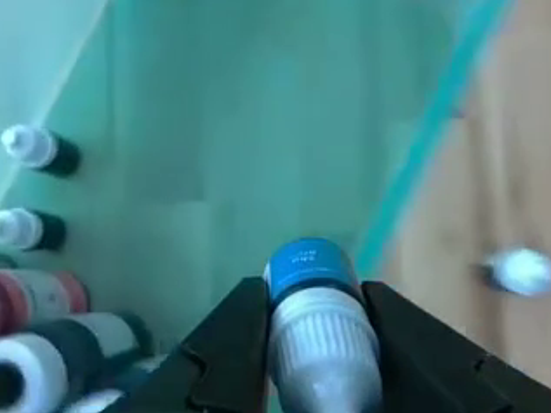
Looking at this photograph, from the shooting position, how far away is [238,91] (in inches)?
10.83

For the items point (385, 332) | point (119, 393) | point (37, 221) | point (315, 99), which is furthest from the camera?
point (315, 99)

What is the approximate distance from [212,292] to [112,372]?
6.6 centimetres

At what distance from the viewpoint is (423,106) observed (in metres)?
0.265

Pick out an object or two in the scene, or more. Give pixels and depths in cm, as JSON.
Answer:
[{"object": "small food coloring bottle", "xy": [320, 365], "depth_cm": 7.9}]

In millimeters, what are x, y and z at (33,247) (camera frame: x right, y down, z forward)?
(-114, 19, 265)

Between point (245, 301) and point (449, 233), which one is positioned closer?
point (245, 301)

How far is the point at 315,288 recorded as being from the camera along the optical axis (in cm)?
9.1

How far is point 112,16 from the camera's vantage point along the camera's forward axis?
0.941 feet

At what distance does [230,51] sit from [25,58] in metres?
0.107

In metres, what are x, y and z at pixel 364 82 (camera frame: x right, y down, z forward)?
(0.042, -0.059, 0.269)

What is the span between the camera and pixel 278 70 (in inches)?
10.80

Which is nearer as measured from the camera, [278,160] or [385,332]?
[385,332]

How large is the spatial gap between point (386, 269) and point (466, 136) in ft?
0.237

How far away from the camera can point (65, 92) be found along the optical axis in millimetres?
284

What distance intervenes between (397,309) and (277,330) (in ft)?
0.067

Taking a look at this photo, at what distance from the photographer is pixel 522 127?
0.259 m

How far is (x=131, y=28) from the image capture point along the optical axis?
28.5 cm
